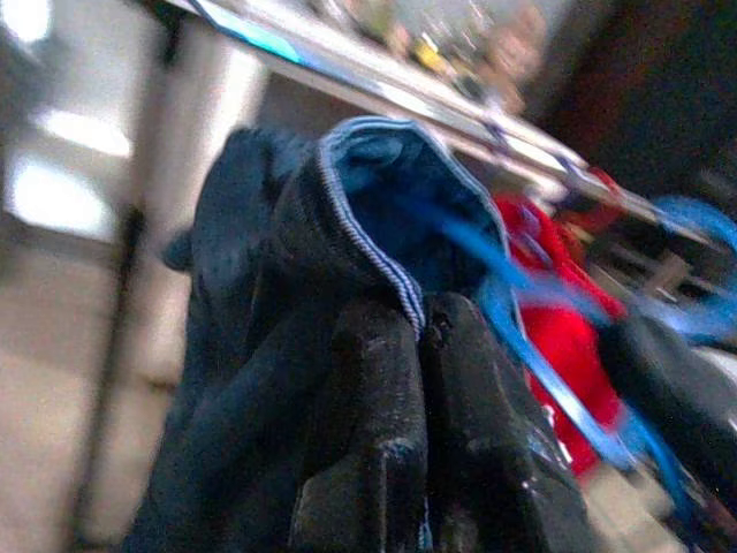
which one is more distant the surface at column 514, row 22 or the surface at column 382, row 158 the surface at column 514, row 22
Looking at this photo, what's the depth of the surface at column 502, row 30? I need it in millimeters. Roughly 1051 mm from the viewpoint.
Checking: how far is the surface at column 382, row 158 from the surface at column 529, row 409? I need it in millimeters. Around 70 mm, point to point.
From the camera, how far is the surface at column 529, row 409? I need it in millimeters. Approximately 63 mm.
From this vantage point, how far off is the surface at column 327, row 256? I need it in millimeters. Around 91 mm.
